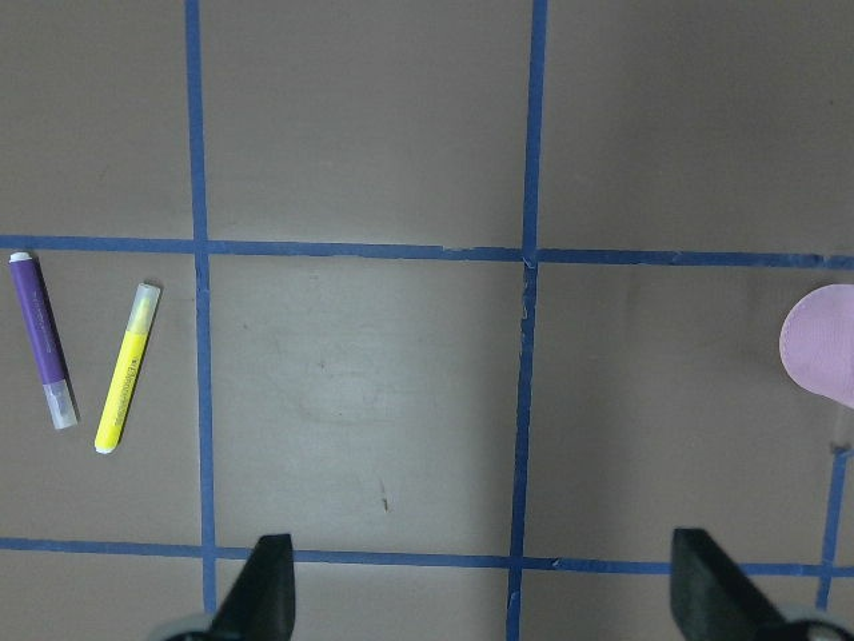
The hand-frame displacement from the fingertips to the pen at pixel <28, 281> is 0.308 m to the left, 0.055 m up and 0.296 m forward.
